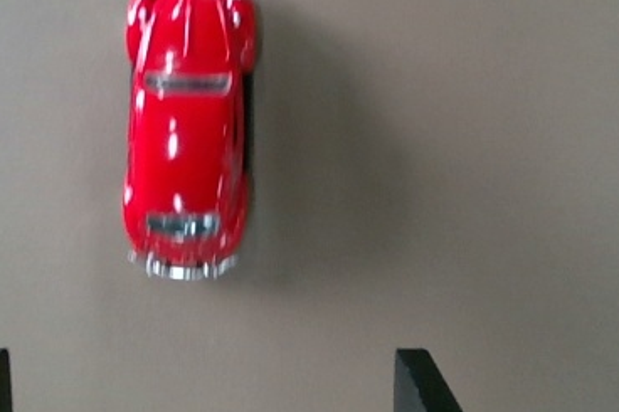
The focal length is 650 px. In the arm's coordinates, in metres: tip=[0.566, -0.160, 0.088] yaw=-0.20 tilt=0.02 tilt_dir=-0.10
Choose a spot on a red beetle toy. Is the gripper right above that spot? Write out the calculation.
Red beetle toy: at (187, 123)
Where the gripper would land: (214, 271)
Error right in the image ≈ -0.006 m
Error up in the image ≈ 0.055 m
Image right, in the arm's axes = (cos(yaw), sin(yaw)) = (cos(-0.20), sin(-0.20)) = (0.980, -0.199)
Image up, in the arm's axes = (-sin(yaw), cos(yaw)) = (0.199, 0.980)
Move = error right * image right + error up * image up = -0.006 * (0.980, -0.199) + 0.055 * (0.199, 0.980) = (0.005, 0.055) m
Goal = tip + move = (0.566, -0.160) + (0.005, 0.055) = (0.571, -0.105) m
Length of the move = sqrt(0.005^2 + 0.055^2) = 0.055 m
Lined up (within 0.02 m)? 0.055 >= 0.02, so no
